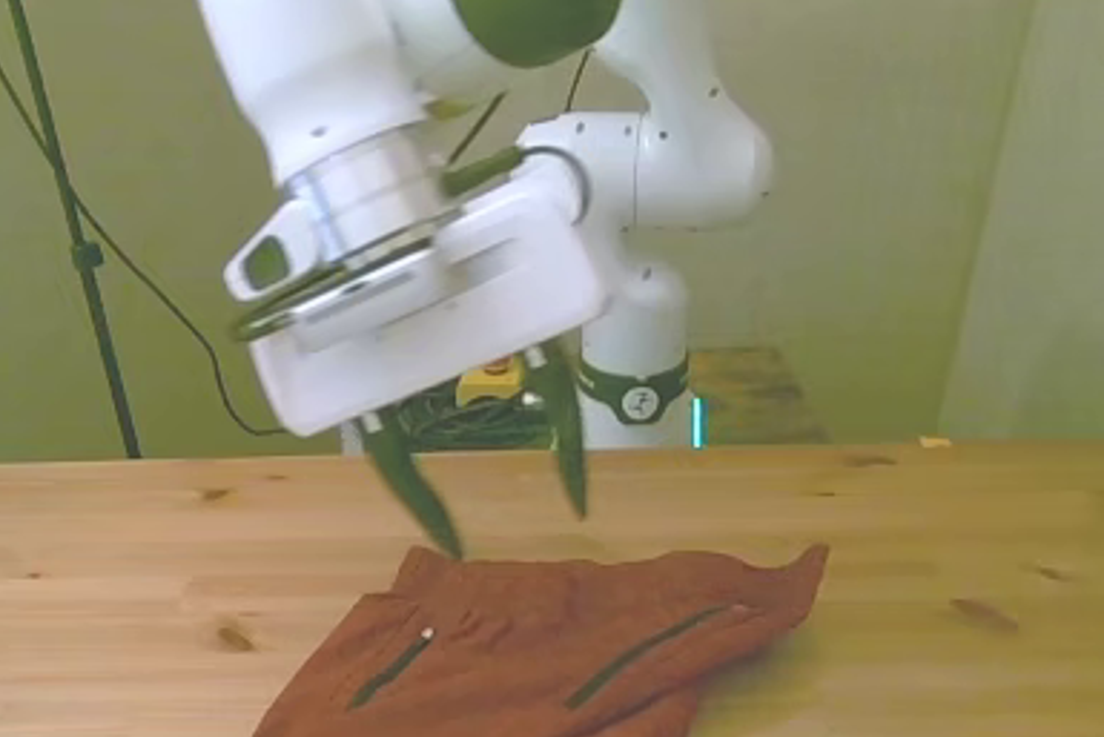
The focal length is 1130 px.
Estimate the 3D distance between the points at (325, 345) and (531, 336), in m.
0.116
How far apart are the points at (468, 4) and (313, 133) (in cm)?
9.8
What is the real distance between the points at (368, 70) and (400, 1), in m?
0.054
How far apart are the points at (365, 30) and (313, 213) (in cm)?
9.0
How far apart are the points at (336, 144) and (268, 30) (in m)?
0.061
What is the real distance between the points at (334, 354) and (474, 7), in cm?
18.8
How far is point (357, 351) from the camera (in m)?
0.615
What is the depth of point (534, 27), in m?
0.547
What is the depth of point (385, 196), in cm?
56.0
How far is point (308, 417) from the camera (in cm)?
63.9
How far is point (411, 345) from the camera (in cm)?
60.5
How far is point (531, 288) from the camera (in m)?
0.574
